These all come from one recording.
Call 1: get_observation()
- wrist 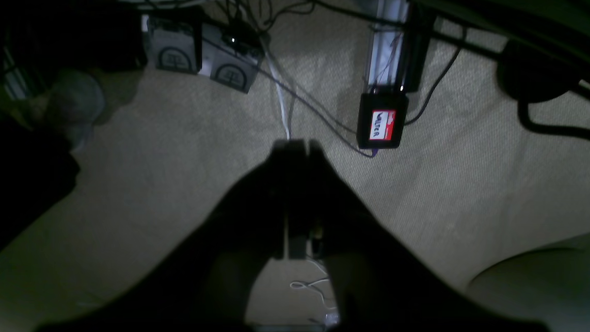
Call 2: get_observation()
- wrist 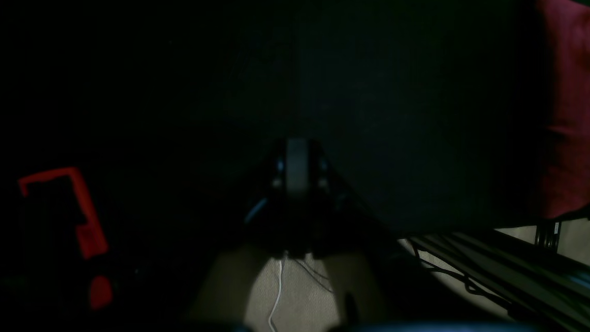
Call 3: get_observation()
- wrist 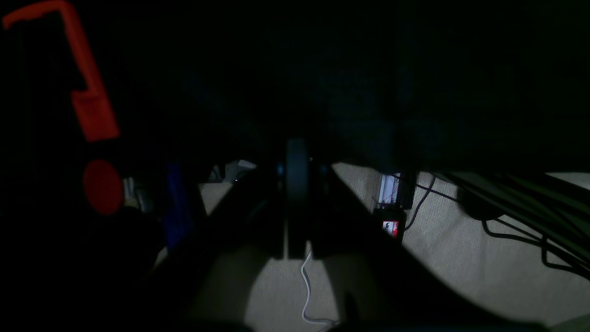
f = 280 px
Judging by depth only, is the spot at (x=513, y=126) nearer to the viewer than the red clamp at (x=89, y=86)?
Nope
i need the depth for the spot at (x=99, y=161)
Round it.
11 cm
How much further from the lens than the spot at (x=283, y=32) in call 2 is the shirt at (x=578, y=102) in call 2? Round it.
3 cm
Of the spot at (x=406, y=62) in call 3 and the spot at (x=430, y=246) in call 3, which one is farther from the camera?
The spot at (x=430, y=246) in call 3
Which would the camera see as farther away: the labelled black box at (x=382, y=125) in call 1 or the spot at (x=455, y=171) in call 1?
The spot at (x=455, y=171) in call 1
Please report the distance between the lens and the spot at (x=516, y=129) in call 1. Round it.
74 cm
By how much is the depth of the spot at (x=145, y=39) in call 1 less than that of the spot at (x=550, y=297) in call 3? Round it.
52 cm
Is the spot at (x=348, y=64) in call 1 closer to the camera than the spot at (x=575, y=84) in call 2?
Nope
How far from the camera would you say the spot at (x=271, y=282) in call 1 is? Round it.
122 cm
